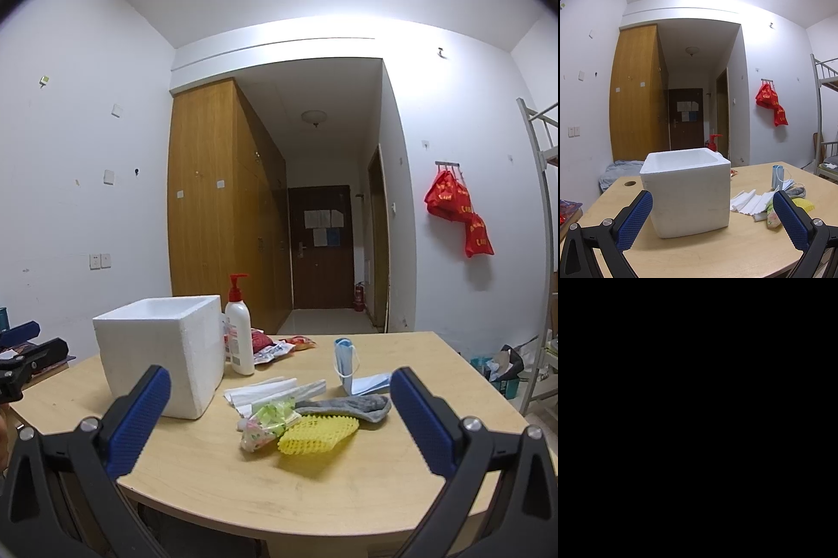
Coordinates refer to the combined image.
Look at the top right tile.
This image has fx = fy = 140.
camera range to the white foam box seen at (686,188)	0.251 m
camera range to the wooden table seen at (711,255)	0.202 m
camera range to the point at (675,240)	0.249 m
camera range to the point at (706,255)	0.203 m
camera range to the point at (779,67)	1.744 m
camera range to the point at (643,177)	0.232 m
